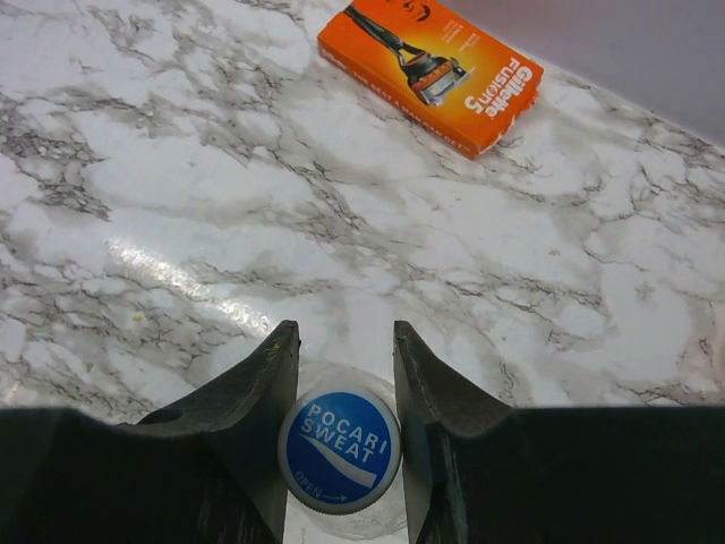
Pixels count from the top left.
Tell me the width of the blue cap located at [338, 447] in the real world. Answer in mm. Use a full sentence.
The physical width of the blue cap located at [338, 447] comes out to 28 mm.
